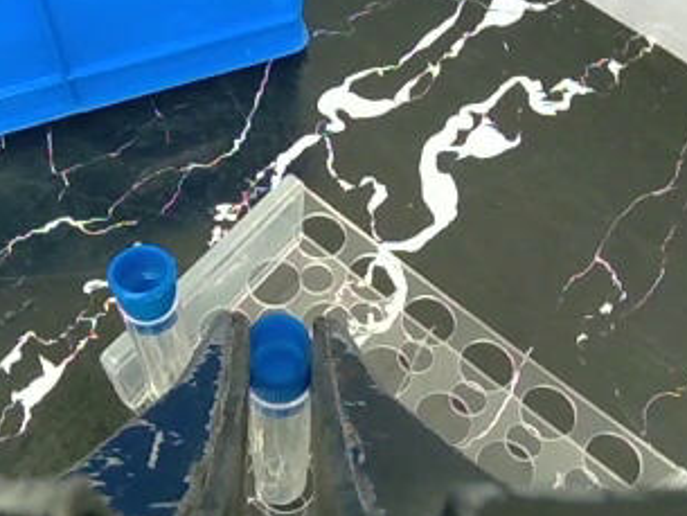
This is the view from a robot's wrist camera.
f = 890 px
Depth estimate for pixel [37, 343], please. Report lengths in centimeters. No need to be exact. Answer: 26 cm
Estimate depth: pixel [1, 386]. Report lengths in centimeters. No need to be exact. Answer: 25 cm
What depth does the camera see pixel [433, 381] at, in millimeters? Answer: 261 mm
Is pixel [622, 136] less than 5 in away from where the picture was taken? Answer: no
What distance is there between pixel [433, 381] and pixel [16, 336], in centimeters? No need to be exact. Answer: 13 cm
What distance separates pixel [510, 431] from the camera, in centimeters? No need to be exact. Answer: 26 cm
